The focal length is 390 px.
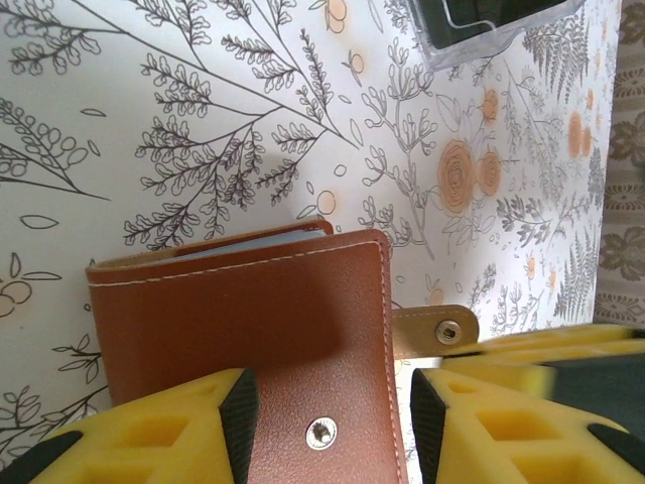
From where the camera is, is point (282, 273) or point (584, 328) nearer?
point (282, 273)

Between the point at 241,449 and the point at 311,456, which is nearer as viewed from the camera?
the point at 241,449

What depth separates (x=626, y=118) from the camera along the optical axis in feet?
1.593

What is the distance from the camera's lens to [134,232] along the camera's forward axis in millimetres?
99

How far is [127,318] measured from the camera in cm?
8.5

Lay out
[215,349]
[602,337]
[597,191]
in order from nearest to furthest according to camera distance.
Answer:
1. [215,349]
2. [602,337]
3. [597,191]

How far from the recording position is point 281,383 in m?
0.100

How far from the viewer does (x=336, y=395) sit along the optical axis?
0.107 meters

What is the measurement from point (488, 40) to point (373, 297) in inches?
5.12

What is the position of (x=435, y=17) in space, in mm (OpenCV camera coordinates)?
(47, -97, 167)

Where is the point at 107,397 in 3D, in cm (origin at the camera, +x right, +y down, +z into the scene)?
(-5.5, 3.9, 9.7)

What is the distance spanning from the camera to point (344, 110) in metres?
0.146

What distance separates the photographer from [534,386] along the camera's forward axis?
0.334 ft

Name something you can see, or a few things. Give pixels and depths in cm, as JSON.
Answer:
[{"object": "wallet", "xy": [242, 313], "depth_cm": 9.4}]

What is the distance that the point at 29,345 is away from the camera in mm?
85

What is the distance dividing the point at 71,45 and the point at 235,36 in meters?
0.044

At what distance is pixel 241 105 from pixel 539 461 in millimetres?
110

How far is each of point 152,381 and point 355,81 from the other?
0.122 metres
